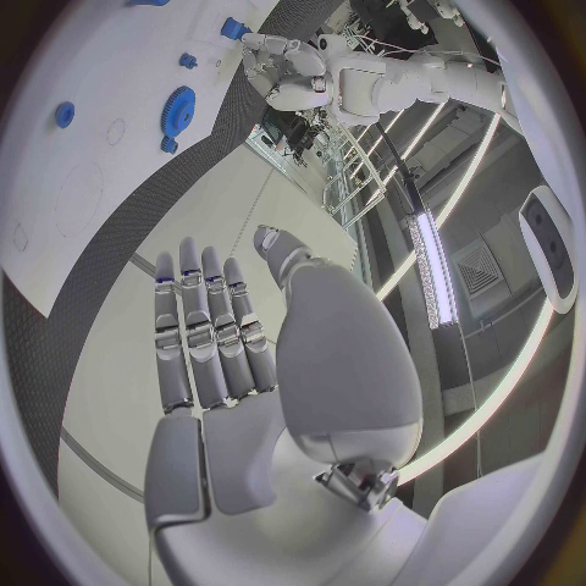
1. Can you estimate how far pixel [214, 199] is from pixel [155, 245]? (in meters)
roughly 0.558 m
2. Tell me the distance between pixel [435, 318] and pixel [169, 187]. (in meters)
Just about 0.838 m.
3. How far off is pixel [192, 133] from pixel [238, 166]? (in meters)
My estimate is 1.173 m.
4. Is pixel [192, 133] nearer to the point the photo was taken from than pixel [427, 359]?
yes
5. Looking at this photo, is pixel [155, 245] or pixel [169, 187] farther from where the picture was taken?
Pixel [155, 245] sits farther back.
